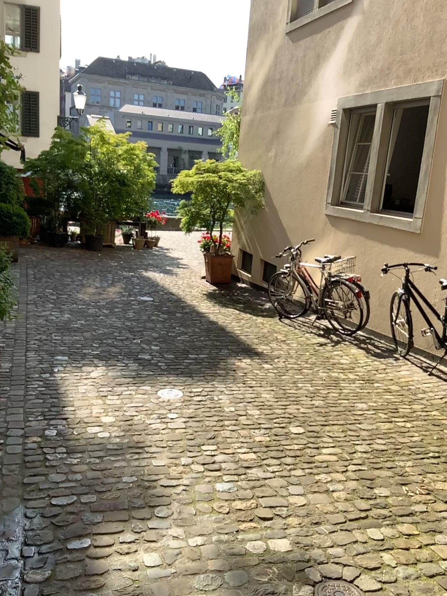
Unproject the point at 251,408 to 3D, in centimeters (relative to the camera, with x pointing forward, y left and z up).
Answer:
(387, -20, -79)

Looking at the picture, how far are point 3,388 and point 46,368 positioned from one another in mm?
522

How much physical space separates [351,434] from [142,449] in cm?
136

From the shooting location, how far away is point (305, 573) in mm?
2169

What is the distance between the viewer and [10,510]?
244cm

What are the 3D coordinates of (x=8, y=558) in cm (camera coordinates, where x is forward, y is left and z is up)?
(213, 84, -102)

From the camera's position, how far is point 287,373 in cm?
473

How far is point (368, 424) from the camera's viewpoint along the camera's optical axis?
373cm

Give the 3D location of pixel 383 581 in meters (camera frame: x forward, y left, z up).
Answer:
(2.16, -0.63, -1.12)

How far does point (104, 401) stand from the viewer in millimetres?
3782

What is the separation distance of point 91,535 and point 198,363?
2.68 metres

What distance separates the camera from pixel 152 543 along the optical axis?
2284 mm

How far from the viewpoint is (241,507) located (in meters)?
2.60

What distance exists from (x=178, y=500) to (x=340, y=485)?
0.88m

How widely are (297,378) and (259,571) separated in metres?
2.52

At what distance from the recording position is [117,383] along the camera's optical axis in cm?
417

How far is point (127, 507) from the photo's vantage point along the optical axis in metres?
2.52
